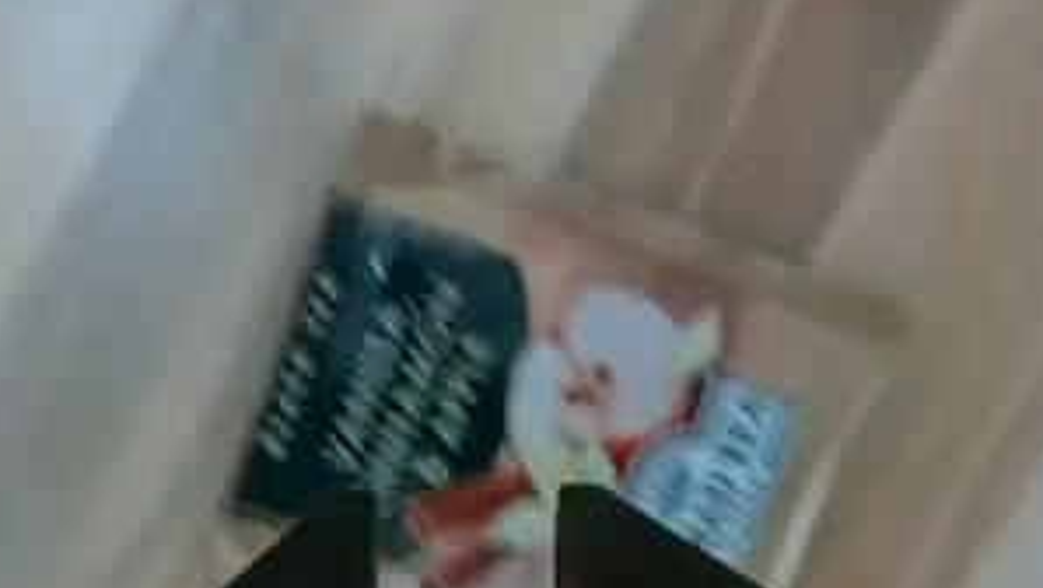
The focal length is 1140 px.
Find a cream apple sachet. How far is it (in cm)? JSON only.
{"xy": [540, 348], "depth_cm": 14.8}
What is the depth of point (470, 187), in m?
0.146
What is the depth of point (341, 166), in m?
0.146
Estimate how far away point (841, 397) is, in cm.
15.2
